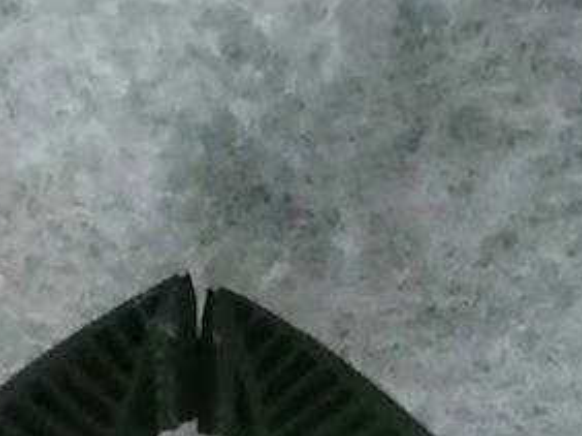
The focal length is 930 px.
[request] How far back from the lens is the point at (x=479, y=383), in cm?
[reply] 13.8 cm
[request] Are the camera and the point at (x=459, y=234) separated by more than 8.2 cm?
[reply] yes
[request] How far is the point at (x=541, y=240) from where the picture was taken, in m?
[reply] 0.129 m
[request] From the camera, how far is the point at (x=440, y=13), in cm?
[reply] 11.6 cm
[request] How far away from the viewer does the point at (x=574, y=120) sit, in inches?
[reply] 4.8 in
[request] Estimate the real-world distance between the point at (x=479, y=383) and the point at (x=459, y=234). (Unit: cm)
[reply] 2.4 cm
